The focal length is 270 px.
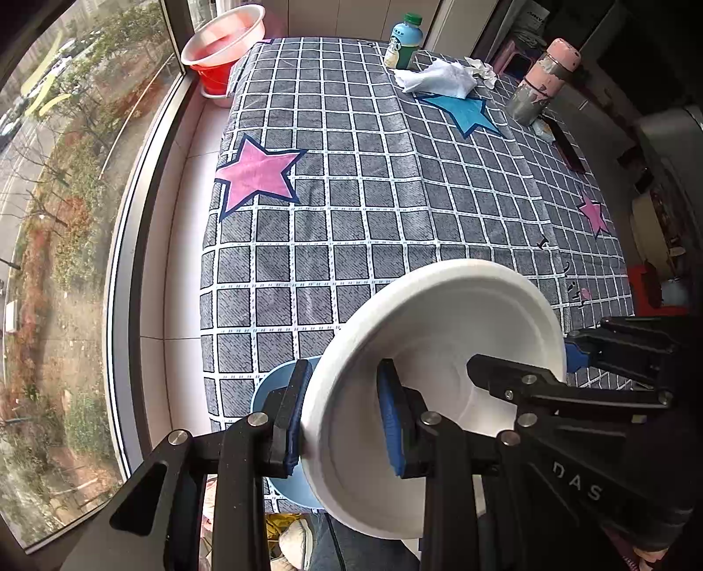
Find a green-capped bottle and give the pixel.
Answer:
(404, 42)

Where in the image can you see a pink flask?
(545, 79)

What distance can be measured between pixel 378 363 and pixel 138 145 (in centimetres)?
120.8

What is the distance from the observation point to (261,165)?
0.27m

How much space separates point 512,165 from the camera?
33.5cm

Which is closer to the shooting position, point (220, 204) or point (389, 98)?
point (220, 204)

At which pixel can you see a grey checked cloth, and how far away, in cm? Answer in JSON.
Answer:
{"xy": [374, 211], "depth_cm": 28.5}

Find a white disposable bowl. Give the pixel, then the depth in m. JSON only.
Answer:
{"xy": [439, 333], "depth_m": 0.127}

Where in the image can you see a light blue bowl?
(270,388)

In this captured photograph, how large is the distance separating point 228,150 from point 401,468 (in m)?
0.34

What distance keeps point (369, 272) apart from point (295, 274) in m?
0.07

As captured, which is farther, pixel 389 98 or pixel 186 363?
pixel 186 363

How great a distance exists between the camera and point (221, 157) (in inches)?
10.52

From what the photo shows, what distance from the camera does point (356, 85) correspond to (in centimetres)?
33.0

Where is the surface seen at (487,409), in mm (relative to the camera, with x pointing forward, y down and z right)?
(131, 63, 82)

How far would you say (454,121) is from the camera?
0.34m

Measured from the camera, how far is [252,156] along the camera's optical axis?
0.894 feet

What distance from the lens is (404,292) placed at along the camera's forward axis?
85 millimetres

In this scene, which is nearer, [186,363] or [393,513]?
[393,513]

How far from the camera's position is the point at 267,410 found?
0.278 ft

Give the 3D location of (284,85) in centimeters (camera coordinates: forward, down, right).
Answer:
(30.8, -32.3, -9.2)

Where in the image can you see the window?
(66,219)

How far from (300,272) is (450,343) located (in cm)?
16.8
